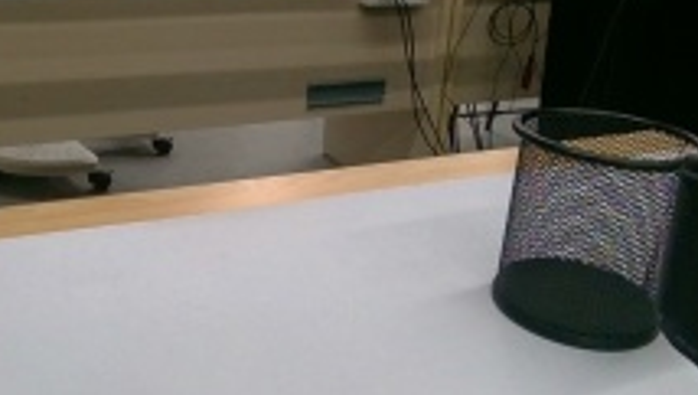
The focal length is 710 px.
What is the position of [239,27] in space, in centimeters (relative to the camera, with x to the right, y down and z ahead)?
(-23.4, -36.2, 147.7)

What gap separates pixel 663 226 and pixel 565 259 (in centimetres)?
4.5

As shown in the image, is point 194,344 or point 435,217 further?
point 435,217

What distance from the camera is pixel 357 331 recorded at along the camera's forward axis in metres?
0.362

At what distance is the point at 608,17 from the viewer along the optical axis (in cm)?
151.1

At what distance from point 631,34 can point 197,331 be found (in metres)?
1.372

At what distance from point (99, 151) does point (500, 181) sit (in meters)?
1.828

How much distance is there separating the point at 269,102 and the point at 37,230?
1.151m

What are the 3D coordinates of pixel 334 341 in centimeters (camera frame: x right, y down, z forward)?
(-0.9, 6.9, 35.2)

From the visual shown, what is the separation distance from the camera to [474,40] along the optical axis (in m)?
1.774

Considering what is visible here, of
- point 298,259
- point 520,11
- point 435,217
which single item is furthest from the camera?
point 520,11

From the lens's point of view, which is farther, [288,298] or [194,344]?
[288,298]

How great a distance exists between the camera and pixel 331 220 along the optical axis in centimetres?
47.7

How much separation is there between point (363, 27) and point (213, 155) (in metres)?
0.816

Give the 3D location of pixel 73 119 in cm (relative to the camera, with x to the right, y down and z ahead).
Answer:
(-56.9, -16.0, 139.3)

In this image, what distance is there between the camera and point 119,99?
55.98 inches

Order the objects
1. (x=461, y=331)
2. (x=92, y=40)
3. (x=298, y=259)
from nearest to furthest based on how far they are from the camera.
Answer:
(x=461, y=331) < (x=298, y=259) < (x=92, y=40)

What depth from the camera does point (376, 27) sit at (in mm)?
1634

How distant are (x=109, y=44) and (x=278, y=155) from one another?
972mm

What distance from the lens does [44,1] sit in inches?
49.80

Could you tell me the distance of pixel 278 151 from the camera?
2.306 meters

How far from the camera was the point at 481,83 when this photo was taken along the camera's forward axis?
1838 mm

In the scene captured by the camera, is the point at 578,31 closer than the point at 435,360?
No
